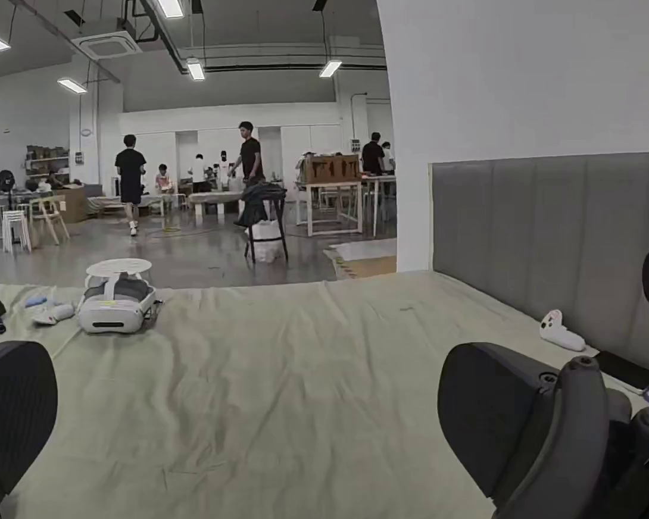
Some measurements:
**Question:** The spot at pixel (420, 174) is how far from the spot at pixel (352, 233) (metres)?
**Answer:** 3.198 m or so.

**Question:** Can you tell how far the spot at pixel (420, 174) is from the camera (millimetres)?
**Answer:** Around 1402 mm.

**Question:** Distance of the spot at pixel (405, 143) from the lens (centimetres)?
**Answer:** Approximately 149.7 cm.

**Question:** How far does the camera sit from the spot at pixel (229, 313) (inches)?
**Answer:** The camera is 34.7 in from the spot at pixel (229, 313).

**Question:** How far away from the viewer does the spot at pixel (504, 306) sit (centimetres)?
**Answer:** About 85.4 cm.

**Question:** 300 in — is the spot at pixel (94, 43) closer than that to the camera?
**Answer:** Yes.

